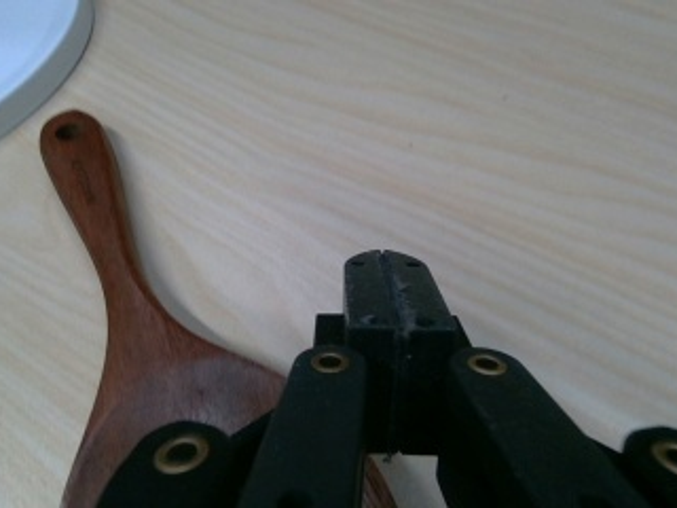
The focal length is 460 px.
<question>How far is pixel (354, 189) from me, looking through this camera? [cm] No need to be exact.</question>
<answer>Its depth is about 17 cm.</answer>
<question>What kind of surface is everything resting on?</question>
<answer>It's a pale surface with a light wood-grain pattern.</answer>
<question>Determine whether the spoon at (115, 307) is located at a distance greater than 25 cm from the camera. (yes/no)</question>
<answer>no</answer>
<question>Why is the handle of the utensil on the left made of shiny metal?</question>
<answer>The handle isn't metal; it's reddish-brown wood with a hole near its end.</answer>
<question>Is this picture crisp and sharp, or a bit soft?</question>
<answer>It's a bit soft and low in resolution, though the main shapes are easy to make out.</answer>
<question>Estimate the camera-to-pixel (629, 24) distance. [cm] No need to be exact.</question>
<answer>It's about 22 cm away.</answer>
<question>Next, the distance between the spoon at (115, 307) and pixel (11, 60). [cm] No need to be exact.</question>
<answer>~14 cm</answer>
